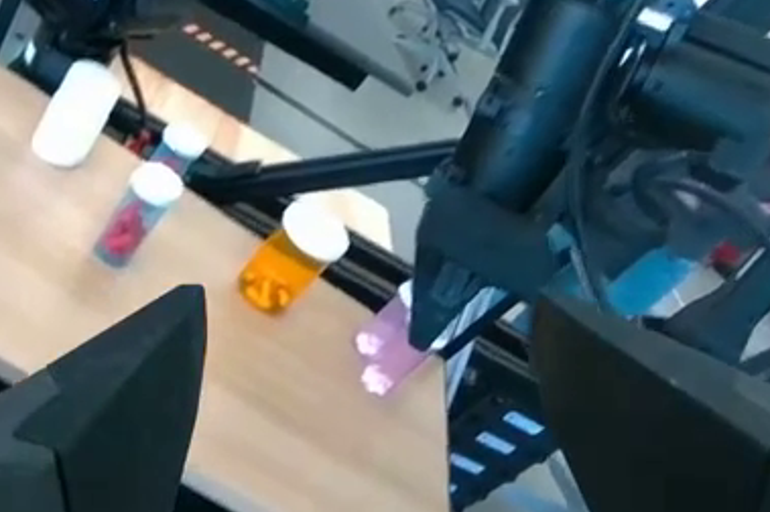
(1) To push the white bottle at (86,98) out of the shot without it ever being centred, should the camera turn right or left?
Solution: Right
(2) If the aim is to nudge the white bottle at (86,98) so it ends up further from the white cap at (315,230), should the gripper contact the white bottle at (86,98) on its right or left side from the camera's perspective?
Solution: Right
